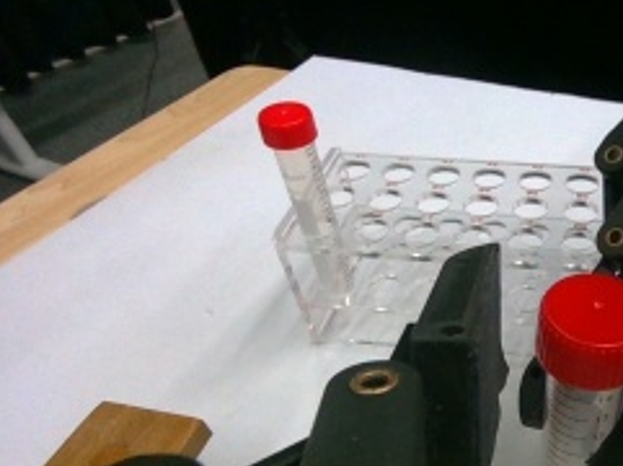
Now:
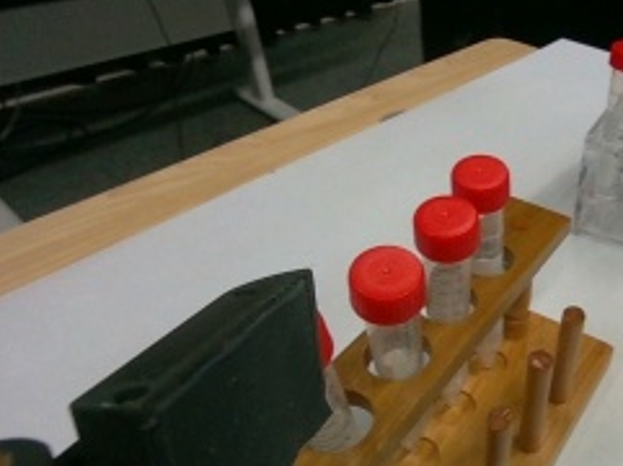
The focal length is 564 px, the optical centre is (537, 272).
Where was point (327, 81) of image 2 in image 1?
[107, 125]
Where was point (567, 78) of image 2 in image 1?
[326, 108]
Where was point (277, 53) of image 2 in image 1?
[37, 100]
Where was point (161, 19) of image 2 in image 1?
out of view
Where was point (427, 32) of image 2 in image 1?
[206, 52]
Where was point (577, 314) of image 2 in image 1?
out of view
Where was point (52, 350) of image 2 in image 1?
out of view
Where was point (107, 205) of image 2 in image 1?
out of view
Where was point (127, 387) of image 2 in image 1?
on the gripper
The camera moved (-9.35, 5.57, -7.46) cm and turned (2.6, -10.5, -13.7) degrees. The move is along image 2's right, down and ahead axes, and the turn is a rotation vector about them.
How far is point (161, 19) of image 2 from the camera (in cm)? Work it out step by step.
Match in image 1: out of view, so can't triangulate
Depth ≈ 147.4 cm
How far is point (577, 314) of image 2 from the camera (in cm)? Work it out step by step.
Match in image 1: out of view, so can't triangulate
Depth ≈ 23.0 cm
